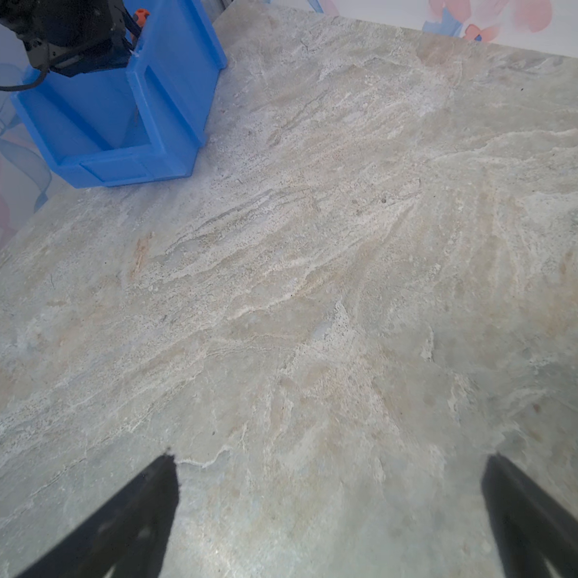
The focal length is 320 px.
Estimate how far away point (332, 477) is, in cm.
23.6
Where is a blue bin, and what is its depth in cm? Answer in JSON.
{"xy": [116, 125], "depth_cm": 44.1}
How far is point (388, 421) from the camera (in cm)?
24.1
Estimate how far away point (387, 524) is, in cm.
21.7
